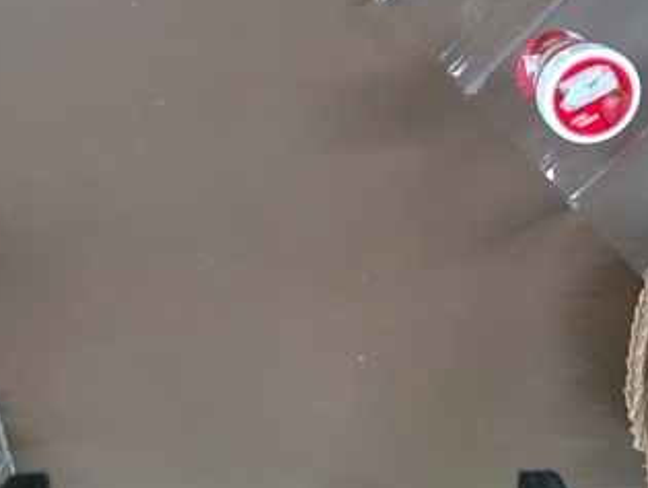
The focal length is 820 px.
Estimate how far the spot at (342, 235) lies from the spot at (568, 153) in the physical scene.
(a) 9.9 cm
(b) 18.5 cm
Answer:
b
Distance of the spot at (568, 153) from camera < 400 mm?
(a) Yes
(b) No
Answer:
b
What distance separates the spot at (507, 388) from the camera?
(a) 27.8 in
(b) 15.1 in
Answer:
a
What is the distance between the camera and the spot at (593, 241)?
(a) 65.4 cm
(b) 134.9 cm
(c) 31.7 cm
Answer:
a
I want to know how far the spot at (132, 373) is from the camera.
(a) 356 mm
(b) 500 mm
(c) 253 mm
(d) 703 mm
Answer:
d
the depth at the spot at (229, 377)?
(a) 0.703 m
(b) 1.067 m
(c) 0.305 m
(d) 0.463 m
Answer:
a
